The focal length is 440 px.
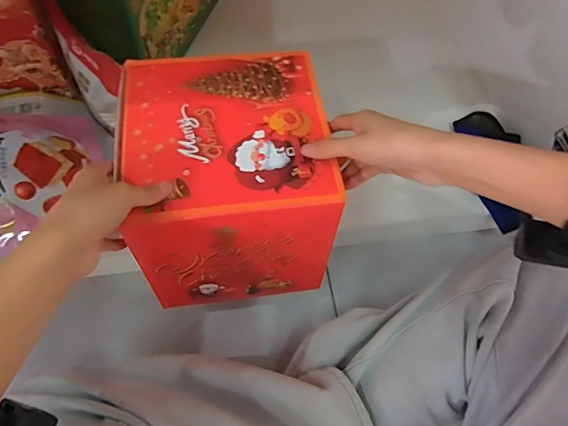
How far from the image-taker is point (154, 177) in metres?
0.391

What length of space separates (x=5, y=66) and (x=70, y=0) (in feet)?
0.506

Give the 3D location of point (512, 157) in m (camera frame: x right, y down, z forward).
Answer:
(0.157, -0.038, 0.300)

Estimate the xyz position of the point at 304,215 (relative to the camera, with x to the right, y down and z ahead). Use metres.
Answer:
(0.019, 0.002, 0.398)

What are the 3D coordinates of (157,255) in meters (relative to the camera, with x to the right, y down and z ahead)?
(-0.124, 0.041, 0.428)

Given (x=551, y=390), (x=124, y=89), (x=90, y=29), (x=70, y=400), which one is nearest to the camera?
(x=70, y=400)

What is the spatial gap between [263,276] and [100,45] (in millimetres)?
405

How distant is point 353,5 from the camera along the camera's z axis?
0.891 metres

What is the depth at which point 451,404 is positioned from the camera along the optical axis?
444 mm

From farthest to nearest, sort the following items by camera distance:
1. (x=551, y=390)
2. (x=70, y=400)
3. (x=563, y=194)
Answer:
(x=551, y=390)
(x=70, y=400)
(x=563, y=194)

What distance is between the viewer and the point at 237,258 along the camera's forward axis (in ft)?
1.488

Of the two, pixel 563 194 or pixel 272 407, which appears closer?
pixel 563 194

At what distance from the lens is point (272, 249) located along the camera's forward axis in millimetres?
449

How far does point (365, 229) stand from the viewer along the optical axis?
693mm

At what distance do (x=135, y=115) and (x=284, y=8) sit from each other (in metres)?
0.600

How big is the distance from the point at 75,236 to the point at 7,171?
0.338 meters

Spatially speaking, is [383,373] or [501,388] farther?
[383,373]

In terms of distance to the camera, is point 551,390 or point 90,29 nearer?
point 551,390

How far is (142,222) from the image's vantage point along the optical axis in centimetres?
37.4

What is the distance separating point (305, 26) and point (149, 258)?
64.9 centimetres

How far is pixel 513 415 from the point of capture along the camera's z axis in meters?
0.398

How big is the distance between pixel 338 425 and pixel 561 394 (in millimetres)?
204

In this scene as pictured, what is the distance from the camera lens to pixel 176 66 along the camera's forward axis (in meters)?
0.469
